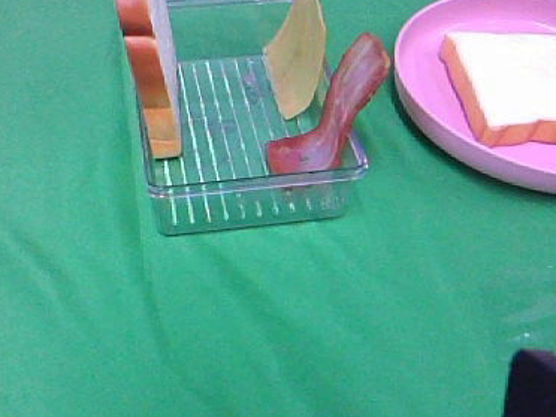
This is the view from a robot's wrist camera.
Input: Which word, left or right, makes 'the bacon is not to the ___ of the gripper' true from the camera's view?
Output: left
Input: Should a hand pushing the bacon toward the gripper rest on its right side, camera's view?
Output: yes
